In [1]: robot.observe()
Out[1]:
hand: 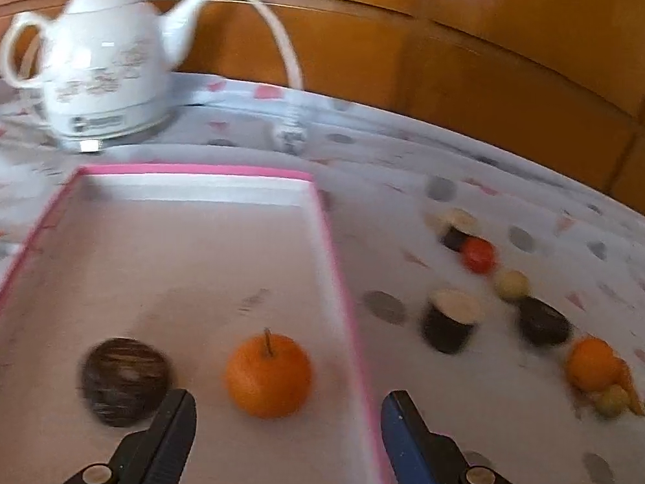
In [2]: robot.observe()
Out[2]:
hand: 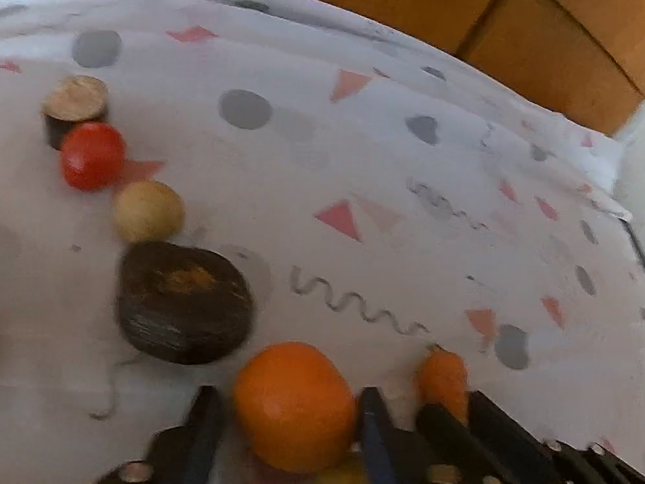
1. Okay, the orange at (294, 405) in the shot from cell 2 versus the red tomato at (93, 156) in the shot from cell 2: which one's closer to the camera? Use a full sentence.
Comparing how far the orange at (294, 405) in the shot from cell 2 and the red tomato at (93, 156) in the shot from cell 2 are from the camera, the nearer is the orange.
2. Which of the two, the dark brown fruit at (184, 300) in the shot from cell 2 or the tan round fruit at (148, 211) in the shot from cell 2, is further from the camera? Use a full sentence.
Between the dark brown fruit at (184, 300) in the shot from cell 2 and the tan round fruit at (148, 211) in the shot from cell 2, the greater distance from the camera belongs to the tan round fruit.
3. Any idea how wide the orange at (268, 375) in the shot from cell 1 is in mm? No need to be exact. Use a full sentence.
The real width of the orange at (268, 375) in the shot from cell 1 is roughly 39 mm.
